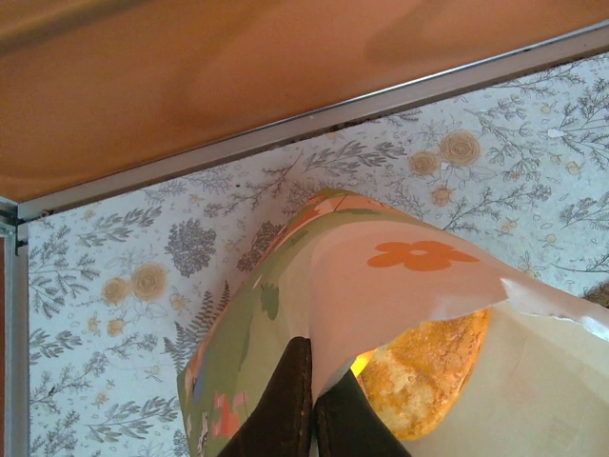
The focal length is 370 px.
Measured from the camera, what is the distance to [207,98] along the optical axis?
38.5 centimetres

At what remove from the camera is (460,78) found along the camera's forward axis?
0.410m

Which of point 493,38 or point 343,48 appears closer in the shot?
point 343,48

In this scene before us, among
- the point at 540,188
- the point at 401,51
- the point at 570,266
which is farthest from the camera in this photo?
the point at 401,51

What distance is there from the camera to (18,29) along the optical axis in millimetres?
272

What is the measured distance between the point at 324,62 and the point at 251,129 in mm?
116

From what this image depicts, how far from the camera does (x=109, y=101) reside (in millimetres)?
357

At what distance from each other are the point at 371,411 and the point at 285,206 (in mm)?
343

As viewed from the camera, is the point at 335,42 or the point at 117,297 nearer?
the point at 335,42

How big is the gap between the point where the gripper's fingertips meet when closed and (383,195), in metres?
0.304

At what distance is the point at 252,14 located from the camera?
1.005ft

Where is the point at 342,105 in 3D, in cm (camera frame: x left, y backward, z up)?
(-4.3, -42.8, 14.1)

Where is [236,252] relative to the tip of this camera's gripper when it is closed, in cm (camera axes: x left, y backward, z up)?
(7.4, -29.7, 0.6)

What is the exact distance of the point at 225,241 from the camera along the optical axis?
39.7 cm

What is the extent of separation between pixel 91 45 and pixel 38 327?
30.6 cm

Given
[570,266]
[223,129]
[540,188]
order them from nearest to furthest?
[570,266], [540,188], [223,129]

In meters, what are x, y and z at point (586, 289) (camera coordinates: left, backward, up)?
(-0.251, -0.328, -0.056)

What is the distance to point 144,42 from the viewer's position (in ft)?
1.006

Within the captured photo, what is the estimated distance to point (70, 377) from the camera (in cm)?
38.5

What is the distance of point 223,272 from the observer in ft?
1.276

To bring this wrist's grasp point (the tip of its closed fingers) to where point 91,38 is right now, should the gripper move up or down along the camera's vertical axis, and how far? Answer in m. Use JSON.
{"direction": "up", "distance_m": 0.183}

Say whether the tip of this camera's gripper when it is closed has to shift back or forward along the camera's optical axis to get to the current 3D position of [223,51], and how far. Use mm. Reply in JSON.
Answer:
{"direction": "forward", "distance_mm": 239}

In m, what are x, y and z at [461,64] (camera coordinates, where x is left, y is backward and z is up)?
(-0.176, -0.416, 0.184)

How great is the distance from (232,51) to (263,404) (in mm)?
339

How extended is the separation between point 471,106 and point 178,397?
411 millimetres

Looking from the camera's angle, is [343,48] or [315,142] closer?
[343,48]

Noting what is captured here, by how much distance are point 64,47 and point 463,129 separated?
373 millimetres
